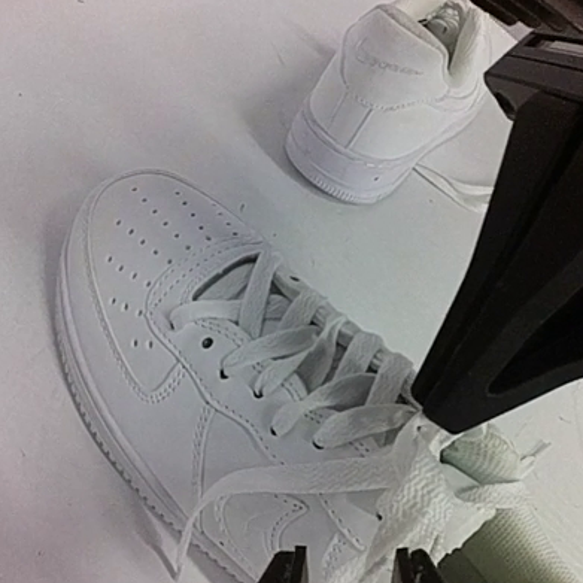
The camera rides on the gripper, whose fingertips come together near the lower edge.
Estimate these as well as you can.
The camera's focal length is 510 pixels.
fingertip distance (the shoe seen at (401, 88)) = 0.215 metres
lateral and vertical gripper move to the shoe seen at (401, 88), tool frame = 0.021 metres to the right; 0.085 metres up
